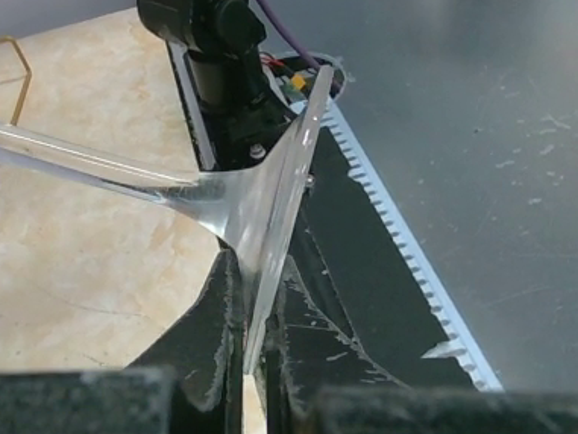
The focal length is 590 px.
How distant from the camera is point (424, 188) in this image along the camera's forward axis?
1.490ft

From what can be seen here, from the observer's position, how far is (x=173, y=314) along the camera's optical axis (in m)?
0.411

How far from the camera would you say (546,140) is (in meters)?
0.472

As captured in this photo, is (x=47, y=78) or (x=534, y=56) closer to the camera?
(x=534, y=56)

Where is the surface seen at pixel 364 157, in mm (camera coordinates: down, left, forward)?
(-49, -61, 485)

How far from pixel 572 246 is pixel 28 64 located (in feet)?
1.898

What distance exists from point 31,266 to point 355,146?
27.8 centimetres

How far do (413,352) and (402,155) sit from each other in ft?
0.577

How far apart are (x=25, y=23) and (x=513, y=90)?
1.975 ft

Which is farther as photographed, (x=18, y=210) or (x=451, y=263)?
(x=18, y=210)

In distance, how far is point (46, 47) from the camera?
2.210 feet

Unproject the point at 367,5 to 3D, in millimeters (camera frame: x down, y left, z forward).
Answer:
(-230, -85, 639)

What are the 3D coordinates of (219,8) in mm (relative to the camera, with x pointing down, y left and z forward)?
(-154, 52, 428)

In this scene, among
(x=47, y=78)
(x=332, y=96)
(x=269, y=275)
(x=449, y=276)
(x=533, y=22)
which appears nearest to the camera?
(x=269, y=275)

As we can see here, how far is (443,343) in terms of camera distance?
368 mm

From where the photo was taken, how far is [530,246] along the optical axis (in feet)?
1.342

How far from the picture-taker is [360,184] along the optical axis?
46.3 cm

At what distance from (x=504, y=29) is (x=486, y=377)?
0.366 meters

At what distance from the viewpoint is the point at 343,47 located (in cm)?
59.0

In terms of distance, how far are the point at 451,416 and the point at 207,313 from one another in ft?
0.243

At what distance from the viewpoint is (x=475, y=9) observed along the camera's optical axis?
23.83 inches

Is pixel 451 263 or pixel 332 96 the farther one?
pixel 332 96

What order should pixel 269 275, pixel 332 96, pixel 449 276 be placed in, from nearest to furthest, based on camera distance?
pixel 269 275 → pixel 449 276 → pixel 332 96
